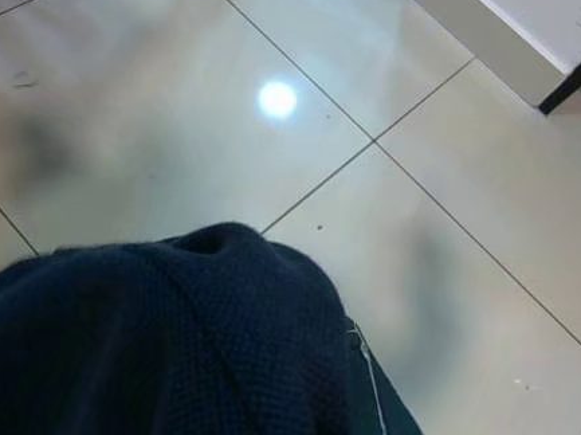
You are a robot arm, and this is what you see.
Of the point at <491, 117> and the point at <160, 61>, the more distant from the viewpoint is the point at <491, 117>.
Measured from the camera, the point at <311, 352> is 72 mm away.
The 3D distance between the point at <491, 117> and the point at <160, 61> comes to 662 mm.
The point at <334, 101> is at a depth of 1043 mm.
